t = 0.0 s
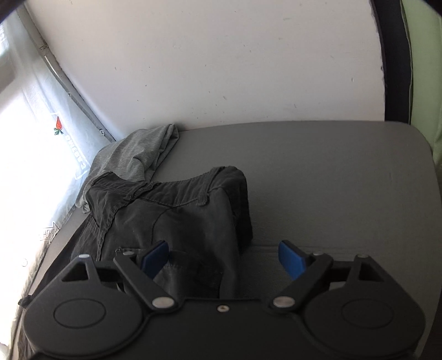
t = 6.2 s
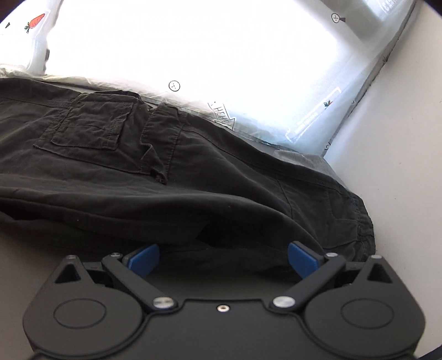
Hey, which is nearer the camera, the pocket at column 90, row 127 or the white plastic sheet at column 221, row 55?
pocket

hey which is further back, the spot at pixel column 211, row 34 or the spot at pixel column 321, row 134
spot at pixel column 321, row 134

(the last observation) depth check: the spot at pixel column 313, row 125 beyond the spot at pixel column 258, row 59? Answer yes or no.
Yes.

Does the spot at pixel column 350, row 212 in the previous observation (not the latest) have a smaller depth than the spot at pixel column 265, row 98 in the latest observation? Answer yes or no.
Yes.

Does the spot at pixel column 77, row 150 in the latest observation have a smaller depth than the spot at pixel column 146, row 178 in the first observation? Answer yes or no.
Yes.

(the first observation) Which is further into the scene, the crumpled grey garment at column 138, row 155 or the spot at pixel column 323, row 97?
crumpled grey garment at column 138, row 155

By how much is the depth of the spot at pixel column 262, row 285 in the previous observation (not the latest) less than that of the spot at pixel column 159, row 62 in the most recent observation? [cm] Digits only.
20.8

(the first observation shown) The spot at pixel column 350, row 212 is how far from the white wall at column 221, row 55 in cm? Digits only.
25.8

